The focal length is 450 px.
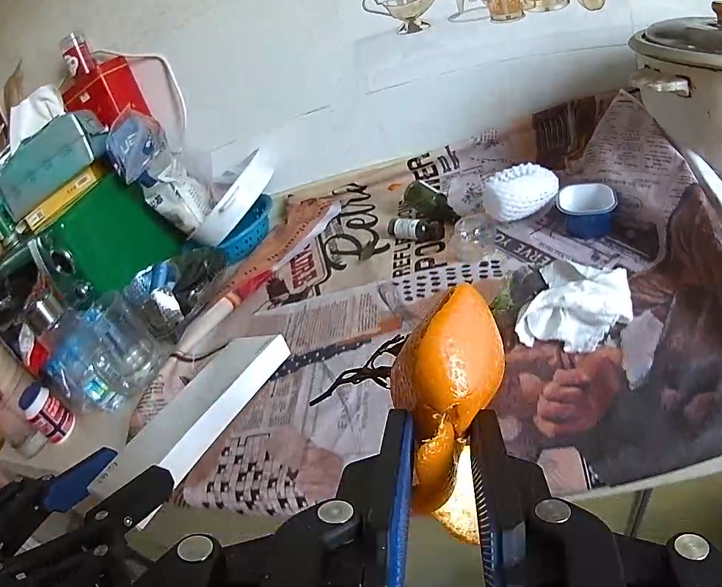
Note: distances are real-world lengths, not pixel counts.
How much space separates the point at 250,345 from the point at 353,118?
0.53 meters

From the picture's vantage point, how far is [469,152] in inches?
27.19

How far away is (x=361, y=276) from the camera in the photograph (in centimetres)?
57.1

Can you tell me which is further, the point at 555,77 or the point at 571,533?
the point at 555,77

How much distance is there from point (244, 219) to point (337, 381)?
0.40 m

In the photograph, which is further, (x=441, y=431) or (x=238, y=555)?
(x=441, y=431)

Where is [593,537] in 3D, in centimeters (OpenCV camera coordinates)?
(3.8, 4.1, 6.0)

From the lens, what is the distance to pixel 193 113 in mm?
740

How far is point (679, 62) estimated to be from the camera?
333 mm

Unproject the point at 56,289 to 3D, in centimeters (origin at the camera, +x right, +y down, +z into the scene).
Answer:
(-48.3, -1.2, 59.4)

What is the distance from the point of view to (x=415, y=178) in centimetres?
74.0

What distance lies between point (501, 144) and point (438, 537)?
0.57m

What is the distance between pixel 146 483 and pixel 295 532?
14.9cm

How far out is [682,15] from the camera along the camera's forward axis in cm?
46.8

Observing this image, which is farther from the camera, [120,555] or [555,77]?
[555,77]

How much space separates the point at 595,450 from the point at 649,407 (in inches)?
2.26

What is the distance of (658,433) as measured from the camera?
267mm

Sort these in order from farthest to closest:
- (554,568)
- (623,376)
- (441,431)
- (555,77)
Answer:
1. (555,77)
2. (623,376)
3. (441,431)
4. (554,568)

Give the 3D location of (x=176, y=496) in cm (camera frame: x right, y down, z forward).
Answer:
(-19.9, 20.3, 40.8)

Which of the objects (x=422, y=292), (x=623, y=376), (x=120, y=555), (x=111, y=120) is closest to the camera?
(x=120, y=555)

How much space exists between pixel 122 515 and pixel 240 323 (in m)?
0.44

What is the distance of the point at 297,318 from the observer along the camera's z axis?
553 millimetres

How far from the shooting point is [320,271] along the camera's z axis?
619mm
